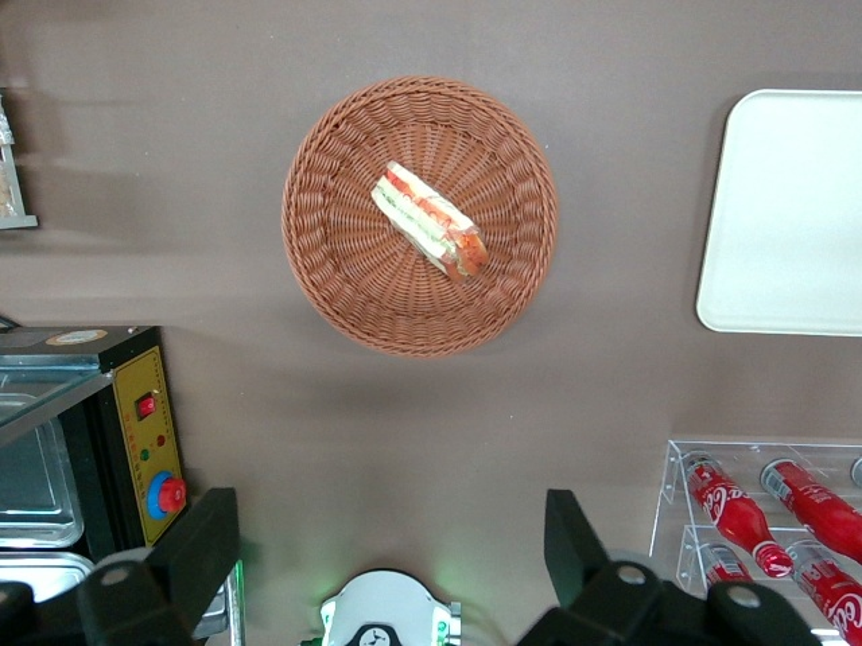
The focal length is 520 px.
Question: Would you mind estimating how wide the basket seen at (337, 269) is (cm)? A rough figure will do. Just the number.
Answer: 29

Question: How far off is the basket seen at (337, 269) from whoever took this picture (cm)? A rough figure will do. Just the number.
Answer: 61

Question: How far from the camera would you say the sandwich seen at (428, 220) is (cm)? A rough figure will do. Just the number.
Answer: 50

